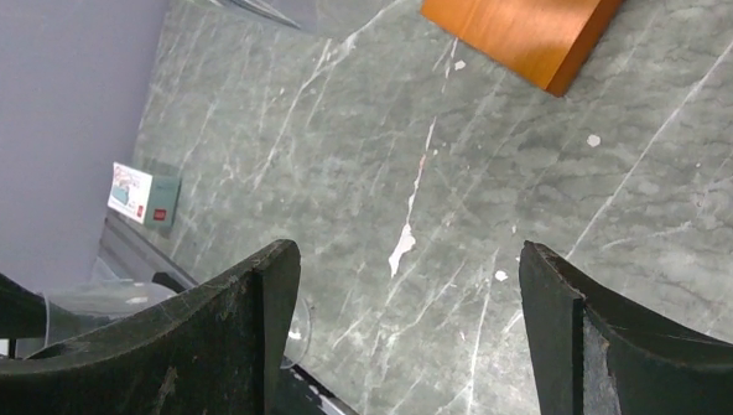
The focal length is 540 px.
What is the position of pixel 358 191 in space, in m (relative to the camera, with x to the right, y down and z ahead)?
(-0.005, -0.012, 0.412)

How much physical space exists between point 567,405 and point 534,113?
238 millimetres

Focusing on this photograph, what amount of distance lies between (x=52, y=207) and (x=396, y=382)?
56.2 centimetres

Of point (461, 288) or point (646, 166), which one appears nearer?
point (646, 166)

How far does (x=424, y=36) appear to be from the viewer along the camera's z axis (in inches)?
14.89

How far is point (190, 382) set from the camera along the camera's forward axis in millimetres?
87

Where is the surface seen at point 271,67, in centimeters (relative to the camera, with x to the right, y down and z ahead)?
(-8.8, -13.3, 51.9)

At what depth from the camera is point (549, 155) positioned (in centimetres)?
29.7

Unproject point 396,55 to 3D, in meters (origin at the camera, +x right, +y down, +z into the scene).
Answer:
(0.023, -0.113, 0.397)

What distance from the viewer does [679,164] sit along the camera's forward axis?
245mm

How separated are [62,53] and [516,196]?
61.1cm

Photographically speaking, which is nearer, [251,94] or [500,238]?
[500,238]

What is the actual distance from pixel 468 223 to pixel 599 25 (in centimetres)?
13.8

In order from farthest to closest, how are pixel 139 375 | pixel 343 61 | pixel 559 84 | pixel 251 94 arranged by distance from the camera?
1. pixel 251 94
2. pixel 343 61
3. pixel 559 84
4. pixel 139 375

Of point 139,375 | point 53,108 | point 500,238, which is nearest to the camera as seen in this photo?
point 139,375

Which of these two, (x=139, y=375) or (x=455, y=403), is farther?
(x=455, y=403)

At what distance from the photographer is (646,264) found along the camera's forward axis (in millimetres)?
252

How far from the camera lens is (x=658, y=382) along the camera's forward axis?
5.7 cm

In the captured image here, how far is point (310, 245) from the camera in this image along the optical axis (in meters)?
0.448

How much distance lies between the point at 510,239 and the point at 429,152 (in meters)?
0.089

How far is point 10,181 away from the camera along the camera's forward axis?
689 millimetres

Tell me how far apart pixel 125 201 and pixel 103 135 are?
0.443 ft

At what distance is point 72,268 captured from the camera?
762 millimetres
